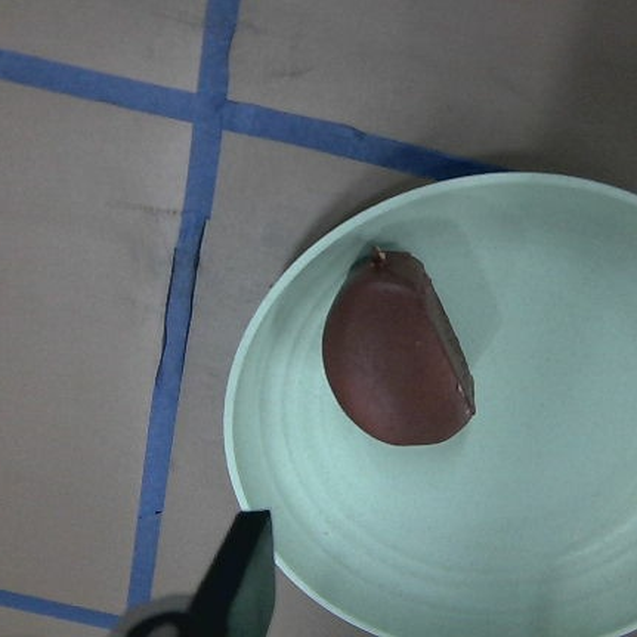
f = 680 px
Stitching this image onto the left end of a panorama, would the plate @ (624, 370) sit nearer the stitch line than the far edge?
Yes
Could the gripper sweep through the whole left half of the photo and hit the part of the plate @ (624, 370)?
No
